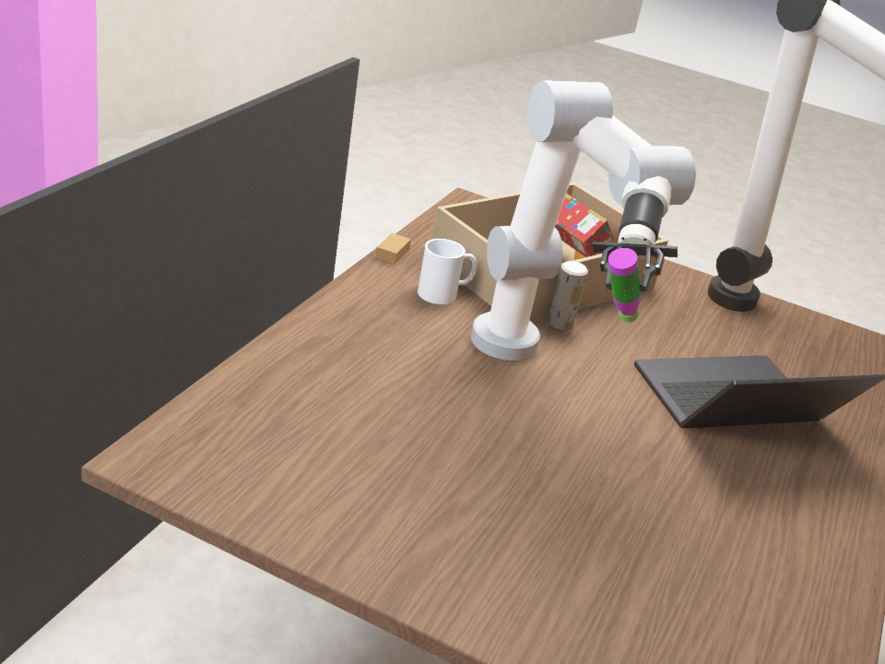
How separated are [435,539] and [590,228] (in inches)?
36.22

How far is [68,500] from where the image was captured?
2139mm

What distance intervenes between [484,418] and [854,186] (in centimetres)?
400.9

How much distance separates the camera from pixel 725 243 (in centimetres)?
441.1

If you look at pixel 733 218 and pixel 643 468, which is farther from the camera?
pixel 733 218

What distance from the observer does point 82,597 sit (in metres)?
2.304

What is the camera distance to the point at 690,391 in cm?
197.8

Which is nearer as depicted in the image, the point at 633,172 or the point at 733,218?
the point at 633,172

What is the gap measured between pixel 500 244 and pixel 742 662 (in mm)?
821

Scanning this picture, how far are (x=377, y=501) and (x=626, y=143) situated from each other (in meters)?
0.697

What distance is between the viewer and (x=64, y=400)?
2005 millimetres

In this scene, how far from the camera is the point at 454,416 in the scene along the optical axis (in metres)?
1.816

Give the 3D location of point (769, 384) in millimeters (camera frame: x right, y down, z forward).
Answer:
(539, 86, 1753)

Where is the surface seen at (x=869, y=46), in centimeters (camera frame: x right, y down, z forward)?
(79.4, -53.0, 197.5)

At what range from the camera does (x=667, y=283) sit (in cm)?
236.7

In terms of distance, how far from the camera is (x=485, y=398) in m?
1.875

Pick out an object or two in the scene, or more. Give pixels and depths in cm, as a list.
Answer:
- can [567, 296]: 207.1 cm
- bottle [625, 283]: 158.1 cm

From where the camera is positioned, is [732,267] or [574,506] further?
[732,267]
